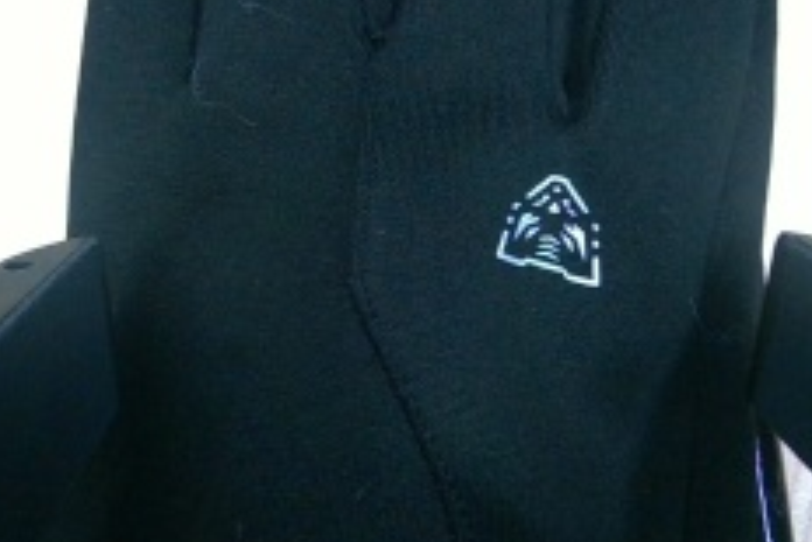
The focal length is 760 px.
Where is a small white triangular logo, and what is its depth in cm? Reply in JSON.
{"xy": [551, 232], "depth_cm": 10.5}
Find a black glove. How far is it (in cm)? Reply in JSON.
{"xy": [414, 302], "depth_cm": 10.3}
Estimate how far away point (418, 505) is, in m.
0.097
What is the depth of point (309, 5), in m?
0.115
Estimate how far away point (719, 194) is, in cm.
10.9
